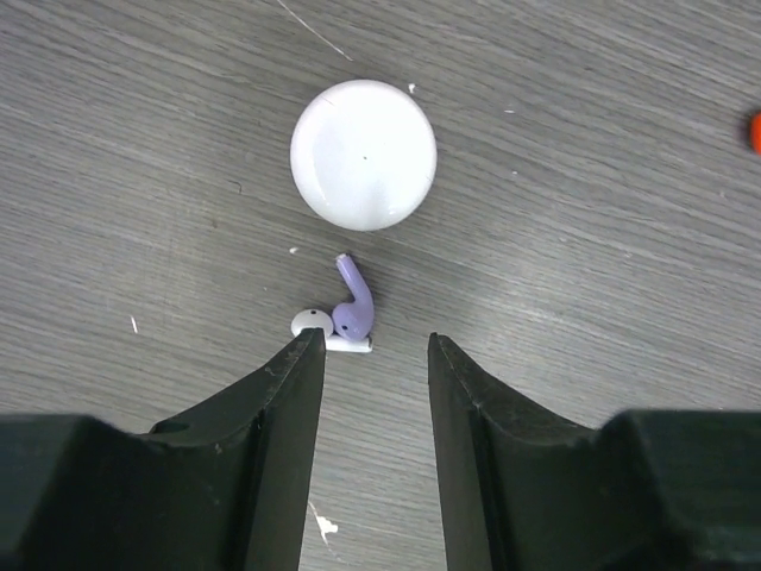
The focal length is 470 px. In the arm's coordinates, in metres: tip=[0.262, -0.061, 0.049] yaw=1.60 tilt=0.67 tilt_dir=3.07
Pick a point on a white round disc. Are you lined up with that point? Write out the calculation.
White round disc: at (363, 156)
Where the gripper would land if lowered vertically: (368, 314)
Offset right in the picture ≈ -0.003 m
Offset up in the picture ≈ 0.057 m
Picture right, in the arm's axes = (cos(yaw), sin(yaw)) = (cos(1.60), sin(1.60)) = (-0.029, 1.000)
Picture up, in the arm's axes = (-sin(yaw), cos(yaw)) = (-1.000, -0.029)
Move = offset right * picture right + offset up * picture up = -0.003 * (-0.029, 1.000) + 0.057 * (-1.000, -0.029) = (-0.057, -0.005) m
Target = tip + move = (0.262, -0.061) + (-0.057, -0.005) = (0.205, -0.066) m
Length of the move = sqrt((-0.057)^2 + (-0.005)^2) = 0.057 m
Lined up (within 0.02 m)? 0.057 >= 0.02, so no
